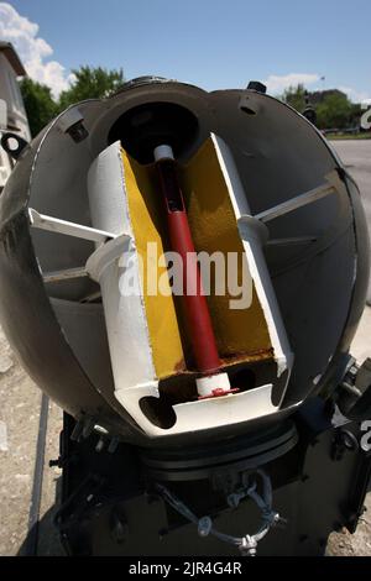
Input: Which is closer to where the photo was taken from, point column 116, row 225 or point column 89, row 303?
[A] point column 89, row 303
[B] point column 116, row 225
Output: B
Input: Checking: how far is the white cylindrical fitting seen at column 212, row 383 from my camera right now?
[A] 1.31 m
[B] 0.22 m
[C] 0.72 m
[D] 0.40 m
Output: A
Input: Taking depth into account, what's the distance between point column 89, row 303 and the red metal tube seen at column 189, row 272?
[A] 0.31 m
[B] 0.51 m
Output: A
